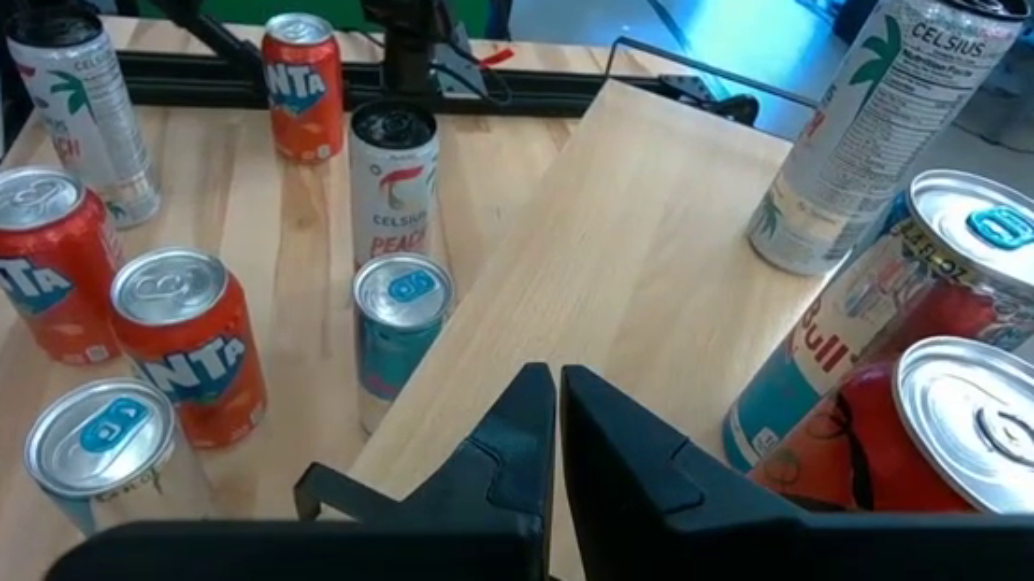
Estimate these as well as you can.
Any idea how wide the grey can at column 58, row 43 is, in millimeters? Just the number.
58
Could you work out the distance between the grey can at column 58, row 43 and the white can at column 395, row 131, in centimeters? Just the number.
22.6
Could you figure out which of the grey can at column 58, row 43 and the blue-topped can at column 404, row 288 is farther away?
grey can
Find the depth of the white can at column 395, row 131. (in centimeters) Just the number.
37.8
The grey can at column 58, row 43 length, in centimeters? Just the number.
15.8
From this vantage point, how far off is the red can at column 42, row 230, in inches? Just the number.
12.8
